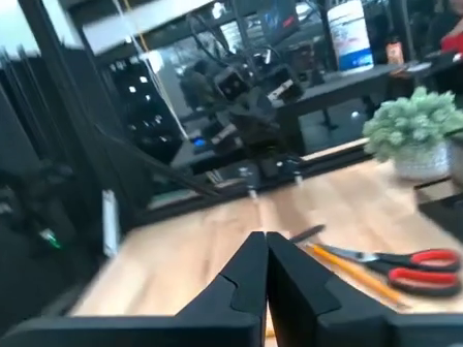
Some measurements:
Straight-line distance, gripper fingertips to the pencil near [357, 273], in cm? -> 31.0
